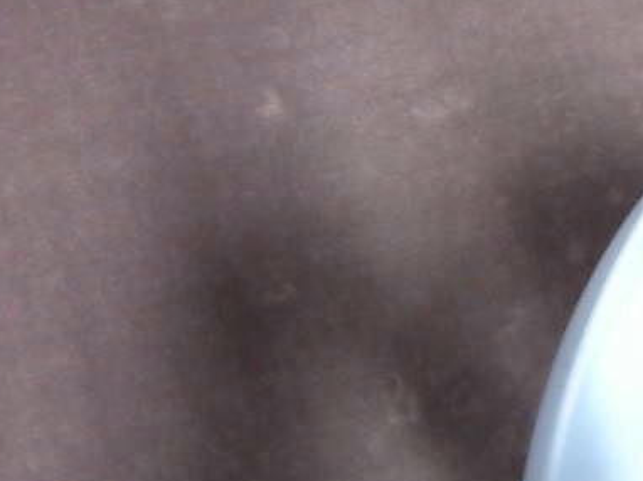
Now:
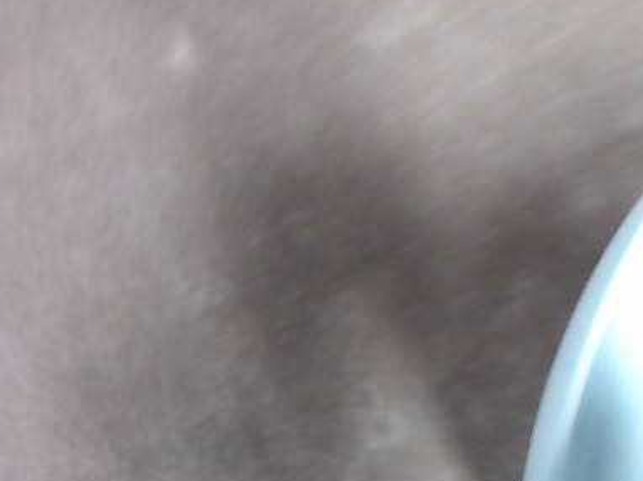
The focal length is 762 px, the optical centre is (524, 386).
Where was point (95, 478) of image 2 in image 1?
[170, 426]
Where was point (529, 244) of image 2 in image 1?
[526, 283]
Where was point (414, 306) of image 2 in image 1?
[434, 320]
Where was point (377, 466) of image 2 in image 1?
[396, 438]
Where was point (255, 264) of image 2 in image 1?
[313, 276]
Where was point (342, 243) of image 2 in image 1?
[382, 267]
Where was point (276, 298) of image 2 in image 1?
[327, 303]
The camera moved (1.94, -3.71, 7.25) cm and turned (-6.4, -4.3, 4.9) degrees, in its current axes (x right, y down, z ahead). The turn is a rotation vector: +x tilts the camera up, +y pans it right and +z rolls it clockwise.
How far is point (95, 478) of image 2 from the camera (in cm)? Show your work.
Match in image 1: (170, 426)
Lens distortion: small
Corrected for the turn = (170, 426) rotated by (6.4, 4.3, -4.9) degrees = (239, 368)
Parallax in x = 239 - 95 = 144 px
Pixels from centre = 239 - 524 = -285 px
Depth = (focal length * move right - pixels from centre * move ahead) / parallax = (762 * 1.94 - (-285) * 7.25) / 144 = (1478.28 - (-2066.25)) / 144 = 3544.53 / 144 = 24.6 cm
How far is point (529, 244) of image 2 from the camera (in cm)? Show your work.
Match in image 1: (526, 283)
Lens distortion: small
Corrected for the turn = (526, 283) rotated by (6.4, 4.3, -4.9) degrees = (571, 192)
Parallax in y = 192 - 244 = -52 px
Pixels from centre = 192 - 386 = -194 px
Depth = (focal length * move down - pixels from centre * move ahead) / parallax = (762 * (-3.71) - (-194) * 7.25) / (-52) = (-2827.02 - (-1406.5)) / (-52) = -1420.52 / (-52) = 27.3 cm
